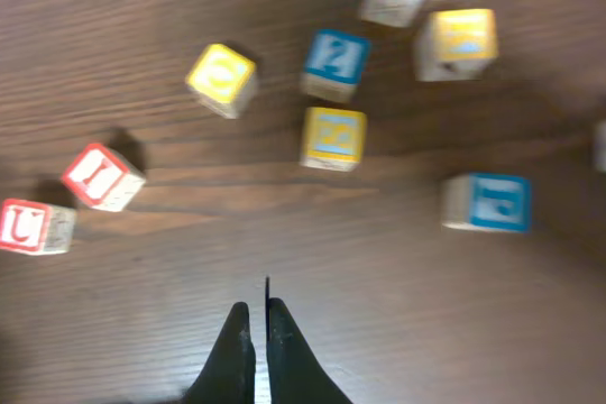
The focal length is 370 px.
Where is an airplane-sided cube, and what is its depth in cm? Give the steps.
Pixel: (486, 198)
Endpoints: (486, 230), (488, 174)
Size in pixels = sqrt((488 - 486)^2 + (230 - 174)^2) = 56 px
Physical size ≈ 3.1 cm
Depth = focal length * physical size / size in pixels = 370 * 3.1 / 56 = 20.5 cm
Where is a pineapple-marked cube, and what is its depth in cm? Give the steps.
Pixel: (222, 80)
Endpoints: (197, 63), (251, 97)
Size in pixels = sqrt((251 - 197)^2 + (97 - 63)^2) = 64 px
Physical size ≈ 4.0 cm
Depth = focal length * physical size / size in pixels = 370 * 4.0 / 64 = 23.1 cm
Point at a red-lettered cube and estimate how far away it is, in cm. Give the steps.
Pixel: (100, 177)
Endpoints: (76, 157), (129, 202)
Size in pixels = sqrt((129 - 76)^2 + (202 - 157)^2) = 70 px
Physical size ≈ 4.2 cm
Depth = focal length * physical size / size in pixels = 370 * 4.2 / 70 = 22.2 cm
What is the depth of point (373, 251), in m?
0.230
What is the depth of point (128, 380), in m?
0.234
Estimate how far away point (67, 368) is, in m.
0.238
